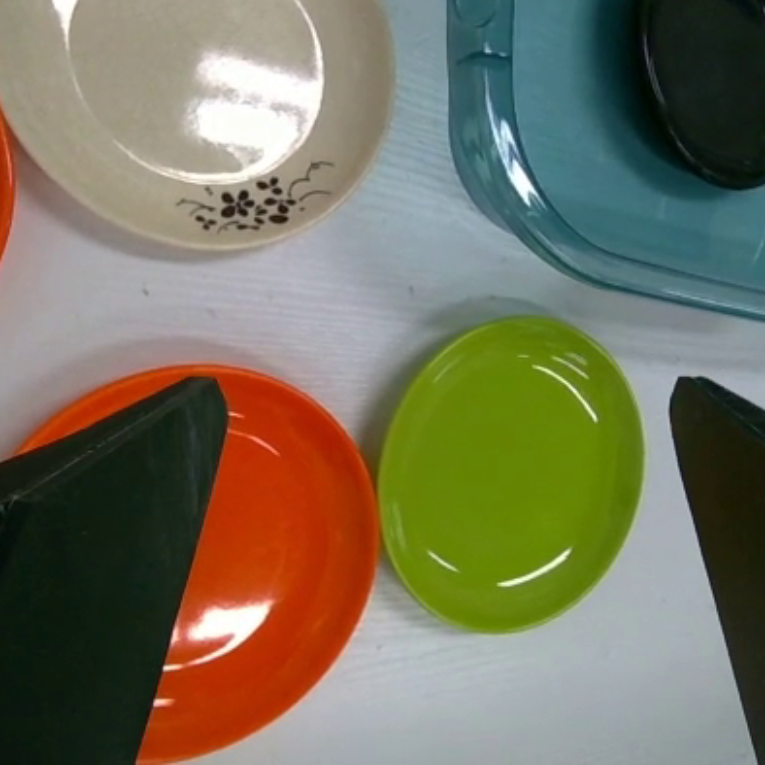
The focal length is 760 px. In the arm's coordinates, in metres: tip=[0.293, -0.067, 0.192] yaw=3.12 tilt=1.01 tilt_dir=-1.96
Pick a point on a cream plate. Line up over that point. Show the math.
Cream plate: pixel (185, 35)
Going straight down, the gripper lands at: (236, 360)
Error right in the picture ≈ -0.023 m
Error up in the picture ≈ 0.127 m
Picture right, in the arm's axes = (cos(yaw), sin(yaw)) = (cos(3.12), sin(3.12)) = (-1.000, 0.022)
Picture up, in the arm's axes = (-sin(yaw), cos(yaw)) = (-0.022, -1.000)
Move = error right × picture right + error up × picture up = -0.023 × (-1.000, 0.022) + 0.127 × (-0.022, -1.000) = (0.020, -0.128) m
Target = tip + move = (0.293, -0.067) + (0.020, -0.128) = (0.313, -0.195) m
Distance to move = √(0.020² + (-0.128)²) = 0.130 m
Lined up before the move (within 0.02 m)? 0.130 ≥ 0.02, so no
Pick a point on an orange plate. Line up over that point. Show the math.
Orange plate: pixel (280, 585)
Going straight down, the gripper lands at: (236, 360)
Error right in the picture ≈ 0.018 m
Error up in the picture ≈ -0.095 m
Picture right, in the arm's axes = (cos(yaw), sin(yaw)) = (cos(3.12), sin(3.12)) = (-1.000, 0.022)
Picture up, in the arm's axes = (-sin(yaw), cos(yaw)) = (-0.022, -1.000)
Move = error right × picture right + error up × picture up = 0.018 × (-1.000, 0.022) + (-0.095) × (-0.022, -1.000) = (-0.016, 0.095) m
Target = tip + move = (0.293, -0.067) + (-0.016, 0.095) = (0.277, 0.028) m
Distance to move = √((-0.016)² + 0.095²) = 0.096 m
Lined up before the move (within 0.02 m)? 0.096 ≥ 0.02, so no
